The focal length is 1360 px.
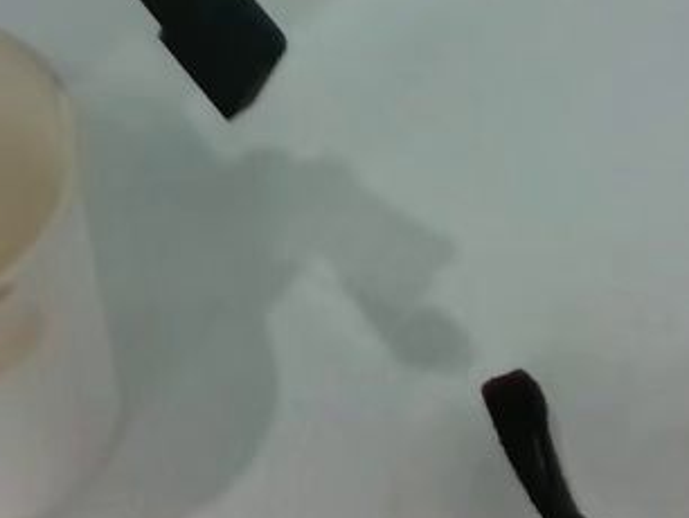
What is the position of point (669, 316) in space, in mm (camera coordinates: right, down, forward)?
(72, 13, 301)

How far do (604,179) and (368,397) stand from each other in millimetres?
82

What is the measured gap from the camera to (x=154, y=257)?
32.0cm

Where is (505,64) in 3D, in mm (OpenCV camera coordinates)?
(42, -50, 350)

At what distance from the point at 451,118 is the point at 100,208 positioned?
90 mm

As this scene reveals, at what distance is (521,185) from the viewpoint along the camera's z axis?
12.82 inches

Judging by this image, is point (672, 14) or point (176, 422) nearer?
point (176, 422)

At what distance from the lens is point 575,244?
0.32m

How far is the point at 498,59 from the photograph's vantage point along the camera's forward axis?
1.152 feet

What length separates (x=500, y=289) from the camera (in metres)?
0.31

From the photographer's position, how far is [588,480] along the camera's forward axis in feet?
0.92

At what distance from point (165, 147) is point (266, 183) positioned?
0.095 ft

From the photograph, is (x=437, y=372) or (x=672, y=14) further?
(x=672, y=14)

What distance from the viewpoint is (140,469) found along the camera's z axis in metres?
0.29

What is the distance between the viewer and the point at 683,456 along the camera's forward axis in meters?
0.28

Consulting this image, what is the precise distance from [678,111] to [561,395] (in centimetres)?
8.7

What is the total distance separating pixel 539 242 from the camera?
0.32 m

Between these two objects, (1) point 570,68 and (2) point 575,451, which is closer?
(2) point 575,451

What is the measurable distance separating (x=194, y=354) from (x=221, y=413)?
0.02 m

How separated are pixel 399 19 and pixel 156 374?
12.3 centimetres

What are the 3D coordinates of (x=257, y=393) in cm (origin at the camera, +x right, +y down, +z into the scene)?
(-1.9, 2.9, 29.6)
